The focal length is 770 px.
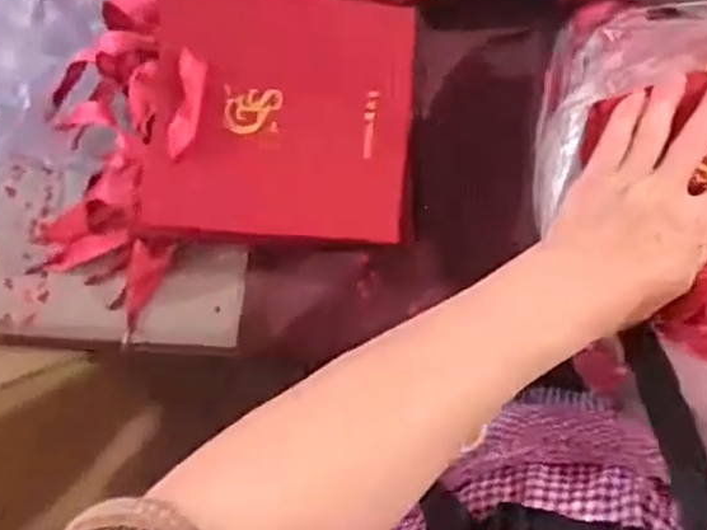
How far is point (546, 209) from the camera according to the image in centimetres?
41.8

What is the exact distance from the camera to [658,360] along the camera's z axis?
14.18 inches

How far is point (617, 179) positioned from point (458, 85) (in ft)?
0.515

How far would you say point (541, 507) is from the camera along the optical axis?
37.4 cm

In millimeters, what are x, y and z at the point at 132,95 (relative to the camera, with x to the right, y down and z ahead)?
(-119, -98, 459)

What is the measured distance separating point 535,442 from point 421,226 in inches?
7.15

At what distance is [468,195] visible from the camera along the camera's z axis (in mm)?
531

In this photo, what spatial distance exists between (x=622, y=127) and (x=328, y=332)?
245 mm

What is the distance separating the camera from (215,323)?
569 mm

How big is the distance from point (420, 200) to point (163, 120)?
17.3 cm

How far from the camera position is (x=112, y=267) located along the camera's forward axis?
57.7 centimetres

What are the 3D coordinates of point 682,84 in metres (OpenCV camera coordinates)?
(0.189, -0.104, 0.406)

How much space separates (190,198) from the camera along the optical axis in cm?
45.8

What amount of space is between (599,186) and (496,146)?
5.25 inches

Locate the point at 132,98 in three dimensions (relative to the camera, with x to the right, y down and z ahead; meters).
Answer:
(-0.119, -0.096, 0.459)

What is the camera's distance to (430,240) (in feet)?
1.757

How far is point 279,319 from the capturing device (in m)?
0.536

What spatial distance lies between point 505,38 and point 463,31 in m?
0.029
